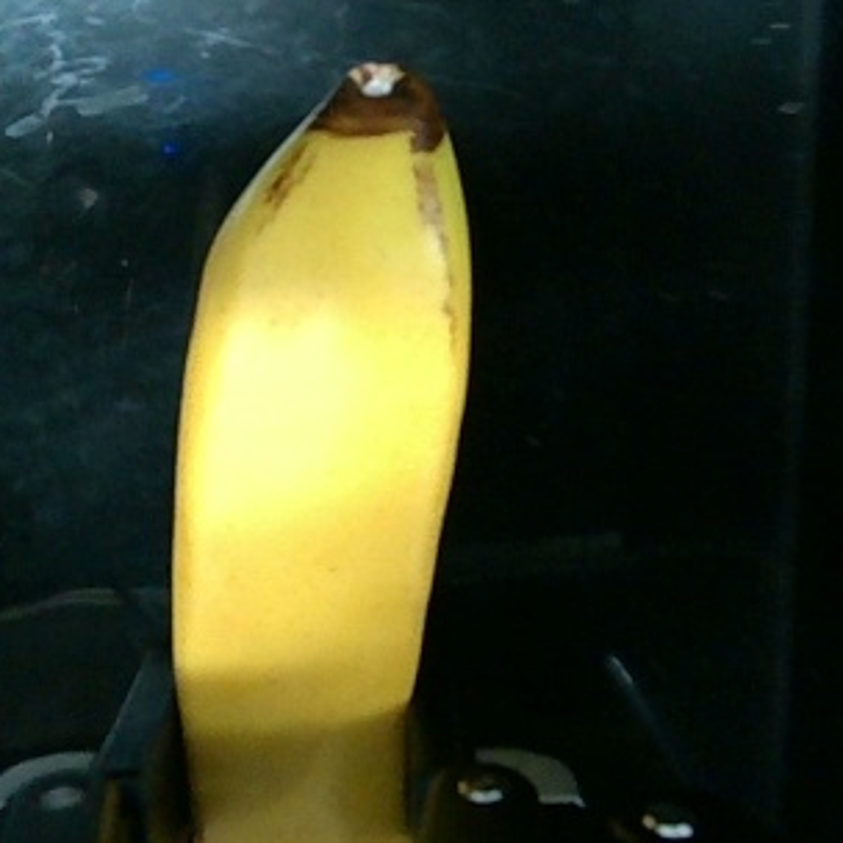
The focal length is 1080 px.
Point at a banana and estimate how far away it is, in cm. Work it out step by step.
Position in the image: (334, 317)
Opposite edges: (178, 496), (440, 524)
Span in pixels = √((440 − 178)² + (524 − 496)²) = 263 px
Real span ≈ 3.3 cm
Distance = focal length × real span ÷ span in pixels = 1080 × 3.3 ÷ 263 = 13.6 cm
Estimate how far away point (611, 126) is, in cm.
17.9
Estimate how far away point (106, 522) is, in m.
0.184
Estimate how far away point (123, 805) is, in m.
0.121
